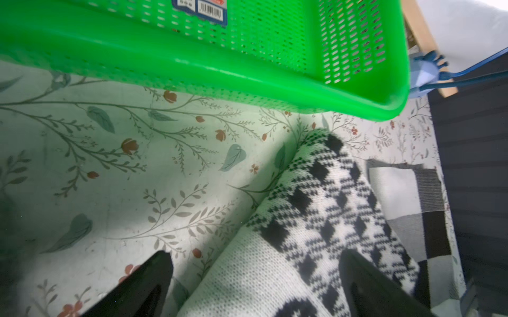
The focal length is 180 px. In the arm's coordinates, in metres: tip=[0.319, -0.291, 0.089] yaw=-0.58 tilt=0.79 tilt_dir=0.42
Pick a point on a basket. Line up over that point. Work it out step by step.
Basket: pixel (305, 56)
Spot straight below the gripper: (212, 230)
Gap right in the image ≈ 0.120 m
Gap up in the image ≈ 0.204 m
Image right, in the arm's axes = (cos(yaw), sin(yaw)) = (cos(-0.58), sin(-0.58)) = (0.836, -0.548)
Image up, in the arm's axes = (-sin(yaw), cos(yaw)) = (0.548, 0.836)
Move = gap right × image right + gap up × image up = 0.120 × (0.836, -0.548) + 0.204 × (0.548, 0.836) = (0.212, 0.105) m
Goal = tip + move = (0.319, -0.291) + (0.212, 0.105) = (0.531, -0.186) m
Length of the move = √(0.212² + 0.105²) = 0.237 m
Lined up before the move (within 0.02 m)? 0.237 ≥ 0.02, so no
